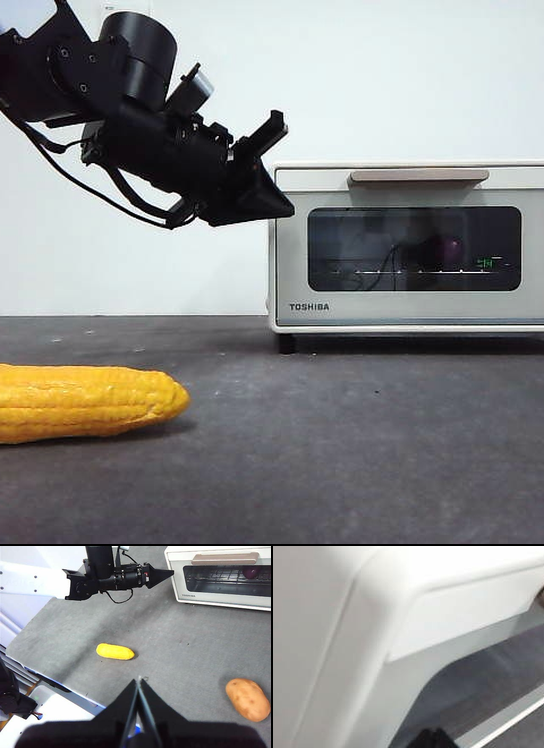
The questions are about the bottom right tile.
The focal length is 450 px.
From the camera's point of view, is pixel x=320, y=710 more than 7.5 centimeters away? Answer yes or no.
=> Yes.
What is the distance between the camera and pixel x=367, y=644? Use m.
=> Looks like 0.109 meters.
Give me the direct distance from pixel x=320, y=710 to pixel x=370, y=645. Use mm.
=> Roughly 29 millimeters.
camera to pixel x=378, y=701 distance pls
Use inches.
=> Somewhere near 5.1 inches.
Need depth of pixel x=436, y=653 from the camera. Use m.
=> It's roughly 0.139 meters from the lens.
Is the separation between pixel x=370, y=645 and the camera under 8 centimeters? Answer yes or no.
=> No.
